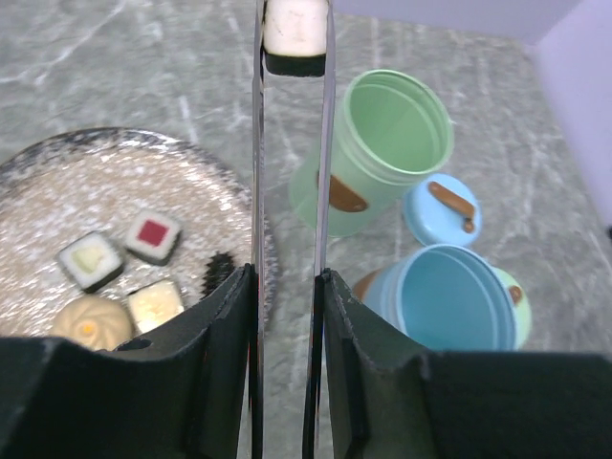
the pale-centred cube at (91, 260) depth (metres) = 0.314
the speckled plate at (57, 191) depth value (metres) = 0.345
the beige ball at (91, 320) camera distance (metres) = 0.287
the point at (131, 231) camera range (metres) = 0.331
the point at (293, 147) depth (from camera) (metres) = 0.459
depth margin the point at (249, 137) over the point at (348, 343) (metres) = 0.366
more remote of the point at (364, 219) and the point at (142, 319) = point at (364, 219)
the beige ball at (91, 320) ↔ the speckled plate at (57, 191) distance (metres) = 0.137
